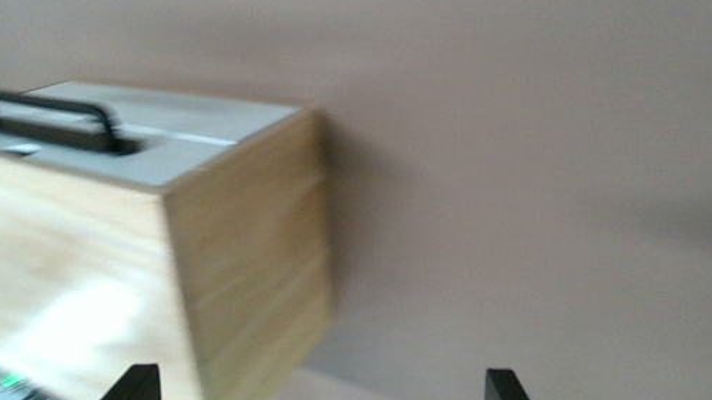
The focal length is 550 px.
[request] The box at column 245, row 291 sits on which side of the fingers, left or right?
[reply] Left, I think.
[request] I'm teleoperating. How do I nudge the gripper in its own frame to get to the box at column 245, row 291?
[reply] Go 8.7 cm left, 7.1 cm down and 30.0 cm forward.
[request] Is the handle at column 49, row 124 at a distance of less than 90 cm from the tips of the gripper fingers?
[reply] yes
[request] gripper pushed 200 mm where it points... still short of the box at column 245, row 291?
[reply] yes
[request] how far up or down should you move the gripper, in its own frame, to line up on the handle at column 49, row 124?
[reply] You'd move 7.0 cm up.
